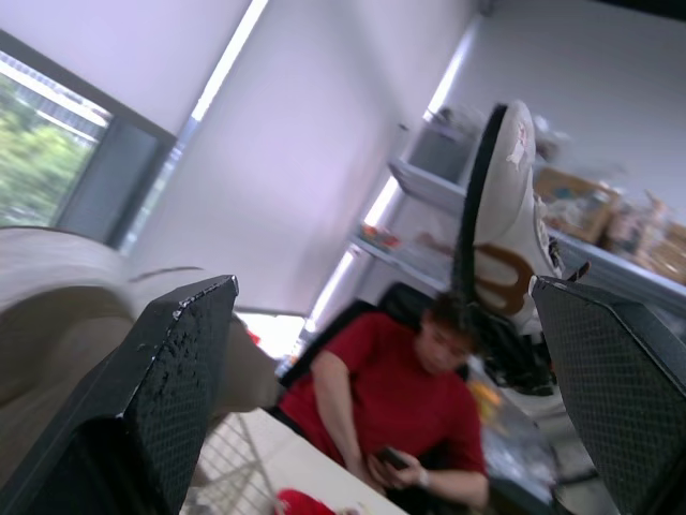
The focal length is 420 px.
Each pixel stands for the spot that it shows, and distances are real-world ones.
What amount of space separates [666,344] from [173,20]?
1.10 meters

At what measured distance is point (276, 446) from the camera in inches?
27.57

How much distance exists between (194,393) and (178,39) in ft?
3.54

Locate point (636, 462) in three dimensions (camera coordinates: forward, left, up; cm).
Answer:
(6.7, -4.6, -3.4)

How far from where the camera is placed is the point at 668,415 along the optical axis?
0.06m

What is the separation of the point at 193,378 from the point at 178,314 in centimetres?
1.3

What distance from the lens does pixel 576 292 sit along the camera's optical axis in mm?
88

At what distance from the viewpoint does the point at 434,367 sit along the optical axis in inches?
45.88

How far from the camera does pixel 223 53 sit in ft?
3.46

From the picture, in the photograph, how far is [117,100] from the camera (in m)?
0.90

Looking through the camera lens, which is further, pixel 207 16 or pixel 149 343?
pixel 207 16

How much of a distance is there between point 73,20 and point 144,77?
17.0 centimetres

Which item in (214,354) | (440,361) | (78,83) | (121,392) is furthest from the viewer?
(440,361)

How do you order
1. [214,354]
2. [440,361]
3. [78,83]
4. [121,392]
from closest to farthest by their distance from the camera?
[121,392], [214,354], [78,83], [440,361]

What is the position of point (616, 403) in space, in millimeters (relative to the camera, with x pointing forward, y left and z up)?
(72, -46, -26)

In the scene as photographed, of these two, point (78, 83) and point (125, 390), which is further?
point (78, 83)

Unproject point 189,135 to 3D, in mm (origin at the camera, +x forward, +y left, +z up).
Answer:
(1057, 404, 297)

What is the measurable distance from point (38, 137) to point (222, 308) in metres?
0.99

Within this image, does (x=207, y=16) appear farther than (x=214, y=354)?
Yes

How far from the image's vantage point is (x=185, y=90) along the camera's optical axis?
102.0cm

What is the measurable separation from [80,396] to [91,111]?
3.348ft

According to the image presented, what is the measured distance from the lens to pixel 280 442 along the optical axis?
28.56 inches

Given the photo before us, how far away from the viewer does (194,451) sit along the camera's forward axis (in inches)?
3.01
